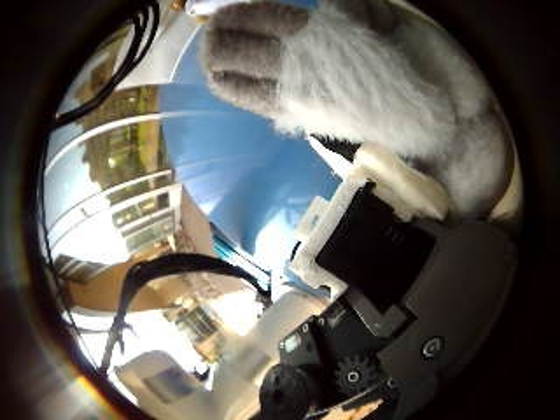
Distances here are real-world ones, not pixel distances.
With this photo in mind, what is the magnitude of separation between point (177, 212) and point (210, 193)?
12.299ft

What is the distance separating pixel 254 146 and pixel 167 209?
362.1 cm

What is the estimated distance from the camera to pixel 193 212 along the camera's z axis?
7.575ft

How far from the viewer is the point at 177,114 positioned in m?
0.193

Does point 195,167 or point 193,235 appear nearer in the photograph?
point 195,167

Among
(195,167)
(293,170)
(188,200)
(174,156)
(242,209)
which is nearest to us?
(293,170)

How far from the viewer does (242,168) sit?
132 millimetres

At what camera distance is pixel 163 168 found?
1786mm

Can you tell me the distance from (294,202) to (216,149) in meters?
0.119

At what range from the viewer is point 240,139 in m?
0.120

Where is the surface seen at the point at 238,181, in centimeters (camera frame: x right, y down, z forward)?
(-4.3, -2.7, 14.2)

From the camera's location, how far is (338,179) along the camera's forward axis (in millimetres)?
82

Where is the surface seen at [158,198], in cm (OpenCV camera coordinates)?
(-249.0, -15.7, 216.1)

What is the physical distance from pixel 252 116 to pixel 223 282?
349.6 cm

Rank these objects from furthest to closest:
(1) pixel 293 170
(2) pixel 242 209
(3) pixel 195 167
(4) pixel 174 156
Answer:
(4) pixel 174 156
(3) pixel 195 167
(2) pixel 242 209
(1) pixel 293 170

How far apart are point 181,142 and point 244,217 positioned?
0.210 metres

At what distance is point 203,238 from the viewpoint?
2.406 m

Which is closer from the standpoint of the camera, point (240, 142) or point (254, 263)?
point (240, 142)

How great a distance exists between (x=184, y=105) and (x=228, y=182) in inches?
7.34

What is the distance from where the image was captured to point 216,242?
1.155ft

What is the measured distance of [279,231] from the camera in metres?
0.131

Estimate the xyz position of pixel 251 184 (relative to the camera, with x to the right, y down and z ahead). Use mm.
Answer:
(-27, -22, 132)

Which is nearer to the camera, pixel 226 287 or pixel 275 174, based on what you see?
pixel 275 174
